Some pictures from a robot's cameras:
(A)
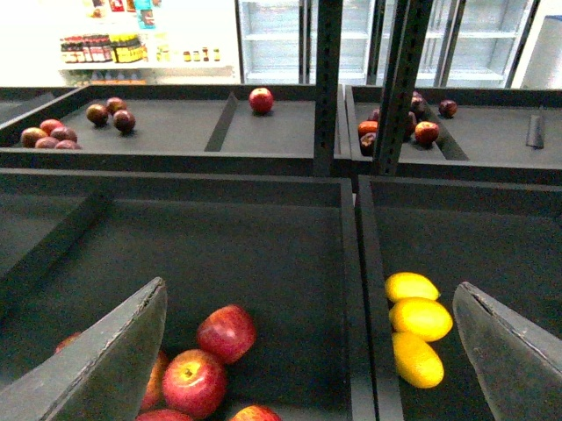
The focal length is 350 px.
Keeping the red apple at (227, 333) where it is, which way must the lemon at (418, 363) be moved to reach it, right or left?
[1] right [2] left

2

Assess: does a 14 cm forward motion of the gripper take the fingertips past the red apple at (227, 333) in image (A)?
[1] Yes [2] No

2

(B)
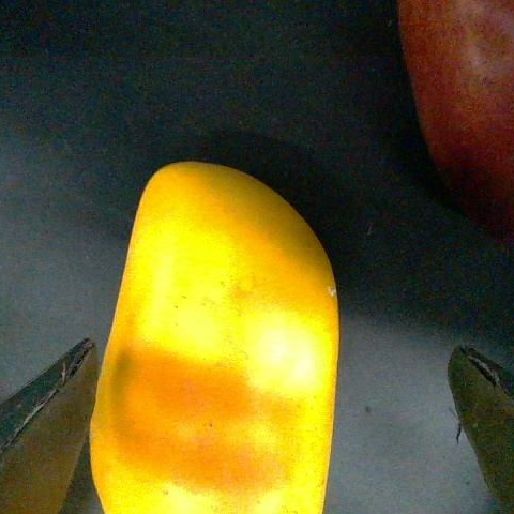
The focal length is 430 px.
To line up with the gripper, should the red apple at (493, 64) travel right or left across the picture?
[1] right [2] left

2

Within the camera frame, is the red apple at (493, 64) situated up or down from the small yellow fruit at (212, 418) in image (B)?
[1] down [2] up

2

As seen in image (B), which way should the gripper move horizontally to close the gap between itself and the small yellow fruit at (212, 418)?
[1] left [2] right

1

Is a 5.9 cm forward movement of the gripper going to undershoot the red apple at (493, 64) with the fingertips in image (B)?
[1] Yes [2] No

2

